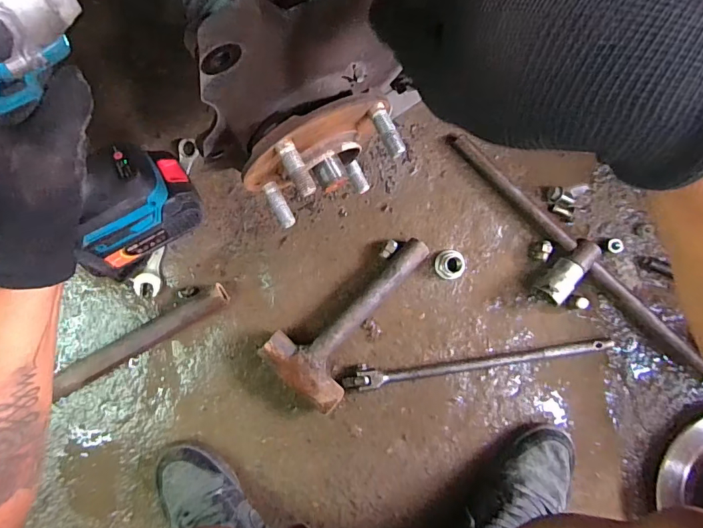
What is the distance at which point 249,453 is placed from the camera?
615 mm

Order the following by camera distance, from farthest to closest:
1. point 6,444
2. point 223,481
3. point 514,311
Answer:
point 514,311, point 223,481, point 6,444

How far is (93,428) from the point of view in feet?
1.99

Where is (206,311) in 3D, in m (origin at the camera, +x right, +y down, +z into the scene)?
(-0.199, 0.065, 0.596)

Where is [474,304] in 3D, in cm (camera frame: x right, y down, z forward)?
(17.2, 5.7, 63.7)

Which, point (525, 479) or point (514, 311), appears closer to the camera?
point (525, 479)

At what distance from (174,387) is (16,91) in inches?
18.22

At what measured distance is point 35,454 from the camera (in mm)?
297

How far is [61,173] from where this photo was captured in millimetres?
260

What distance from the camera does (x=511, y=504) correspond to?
0.56 m

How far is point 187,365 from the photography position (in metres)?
0.61

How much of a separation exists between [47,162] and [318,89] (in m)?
0.17

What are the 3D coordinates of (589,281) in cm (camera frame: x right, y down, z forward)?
(33.7, 2.4, 65.1)

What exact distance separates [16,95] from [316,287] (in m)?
0.43

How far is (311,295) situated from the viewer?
624 millimetres

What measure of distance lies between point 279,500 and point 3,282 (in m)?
0.49

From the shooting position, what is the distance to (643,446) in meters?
0.64

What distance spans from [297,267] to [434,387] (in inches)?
10.04

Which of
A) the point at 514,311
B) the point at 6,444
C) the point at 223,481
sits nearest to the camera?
the point at 6,444

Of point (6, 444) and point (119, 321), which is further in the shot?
point (119, 321)

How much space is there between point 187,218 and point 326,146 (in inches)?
6.07

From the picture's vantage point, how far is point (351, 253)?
0.63 metres
